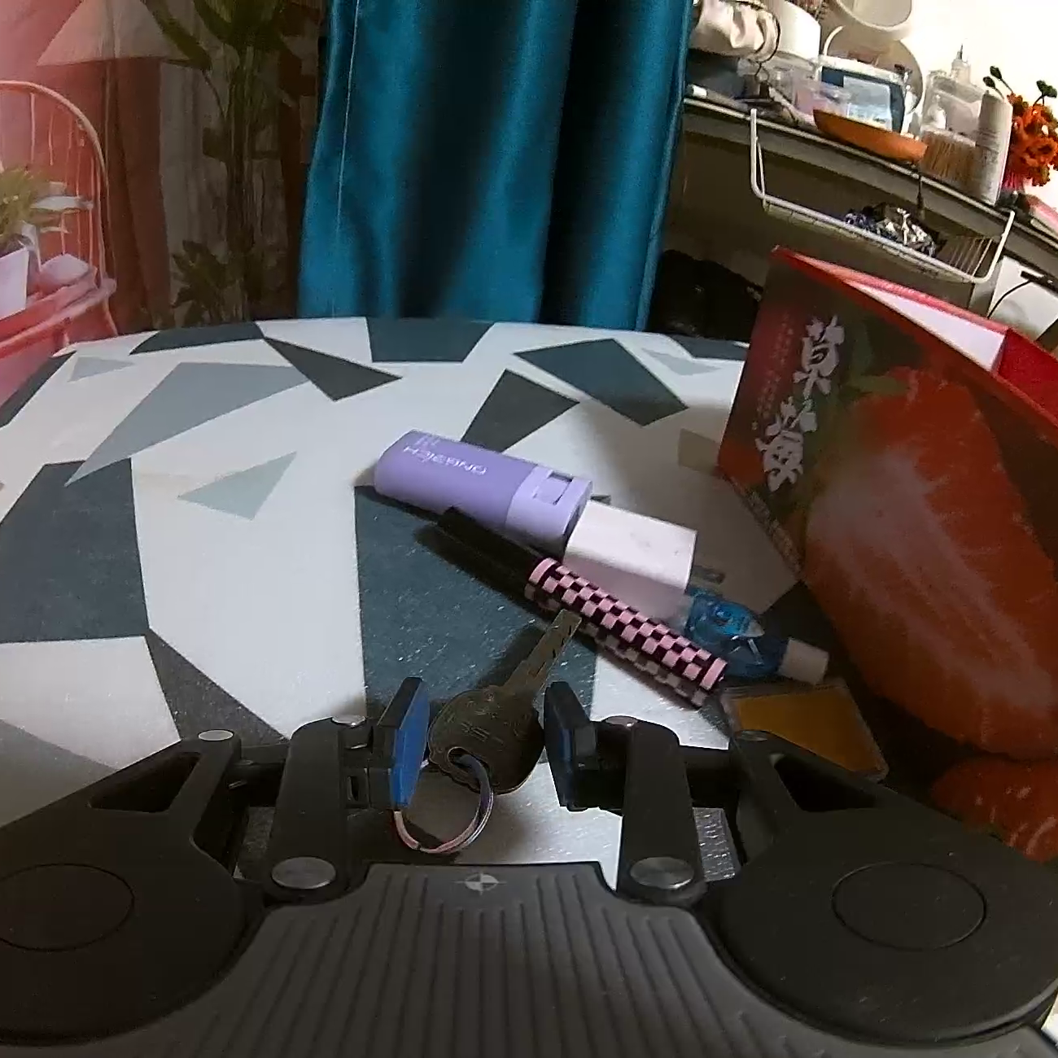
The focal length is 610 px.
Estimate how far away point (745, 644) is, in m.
0.203
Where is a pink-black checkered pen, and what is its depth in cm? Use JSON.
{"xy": [625, 631], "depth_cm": 20.6}
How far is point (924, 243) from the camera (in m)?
0.585
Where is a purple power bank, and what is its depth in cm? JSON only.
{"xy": [483, 481], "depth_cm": 25.5}
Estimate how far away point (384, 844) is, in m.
0.147
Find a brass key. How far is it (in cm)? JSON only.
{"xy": [495, 725], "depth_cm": 14.6}
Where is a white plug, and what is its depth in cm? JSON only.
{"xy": [629, 558], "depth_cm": 22.3}
